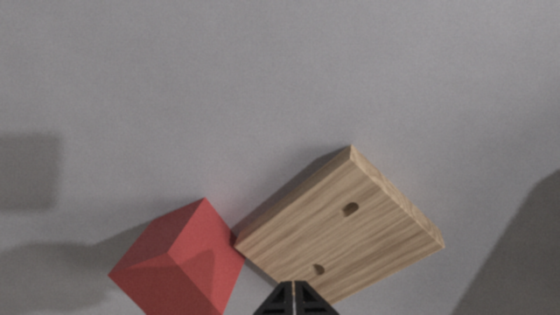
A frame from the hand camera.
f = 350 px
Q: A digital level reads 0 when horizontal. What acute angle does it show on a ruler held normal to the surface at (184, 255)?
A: about 0°
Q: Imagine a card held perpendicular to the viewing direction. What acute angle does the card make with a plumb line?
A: about 58°
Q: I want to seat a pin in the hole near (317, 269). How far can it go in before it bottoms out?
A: about 4 millimetres
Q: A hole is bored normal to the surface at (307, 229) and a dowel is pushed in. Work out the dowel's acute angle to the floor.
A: about 90°
